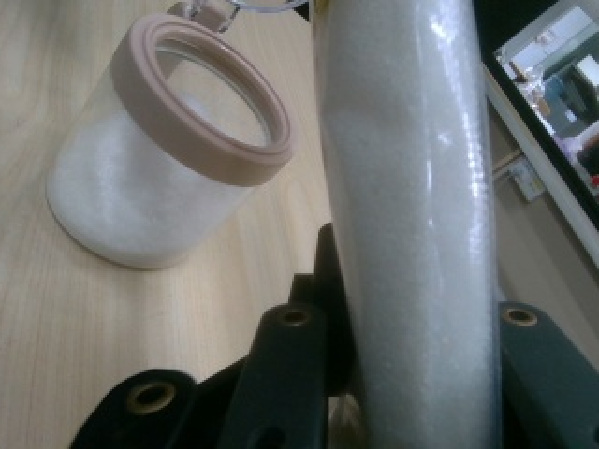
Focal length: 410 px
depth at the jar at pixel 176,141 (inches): 5.7
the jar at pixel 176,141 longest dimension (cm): 11.3
